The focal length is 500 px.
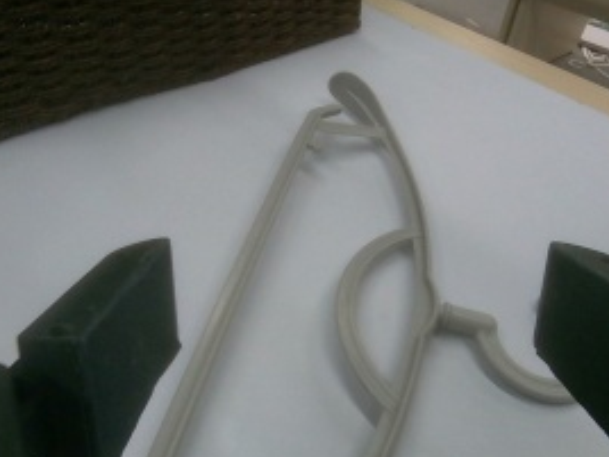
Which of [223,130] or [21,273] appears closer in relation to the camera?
[21,273]

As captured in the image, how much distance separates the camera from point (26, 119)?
356mm

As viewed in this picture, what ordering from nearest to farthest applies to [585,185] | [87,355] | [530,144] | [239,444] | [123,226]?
1. [87,355]
2. [239,444]
3. [123,226]
4. [585,185]
5. [530,144]

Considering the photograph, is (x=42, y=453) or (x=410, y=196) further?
(x=410, y=196)

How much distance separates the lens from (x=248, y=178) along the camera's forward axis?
0.336m

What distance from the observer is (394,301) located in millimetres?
265

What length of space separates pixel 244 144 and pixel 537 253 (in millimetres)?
211

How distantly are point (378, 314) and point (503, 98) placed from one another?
0.269 meters

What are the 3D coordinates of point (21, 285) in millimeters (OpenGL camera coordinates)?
(-151, -30, -264)

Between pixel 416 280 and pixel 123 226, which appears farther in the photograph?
pixel 123 226

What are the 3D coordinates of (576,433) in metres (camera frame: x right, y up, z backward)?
(0.120, -0.090, -0.215)

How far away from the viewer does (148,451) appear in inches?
7.93

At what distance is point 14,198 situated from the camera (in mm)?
312

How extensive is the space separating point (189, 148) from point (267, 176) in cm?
6.4

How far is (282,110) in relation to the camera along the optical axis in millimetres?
401

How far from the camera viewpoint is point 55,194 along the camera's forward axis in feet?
1.037

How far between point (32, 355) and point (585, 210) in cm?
34.3

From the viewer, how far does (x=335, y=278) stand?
275 millimetres

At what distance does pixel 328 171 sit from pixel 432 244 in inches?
3.60

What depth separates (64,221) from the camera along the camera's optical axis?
30.0 cm

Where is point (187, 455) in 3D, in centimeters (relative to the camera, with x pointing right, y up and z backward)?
(-4.8, -9.4, -20.3)

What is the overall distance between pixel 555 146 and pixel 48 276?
36.1cm

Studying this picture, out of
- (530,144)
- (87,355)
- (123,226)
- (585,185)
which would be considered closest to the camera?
(87,355)
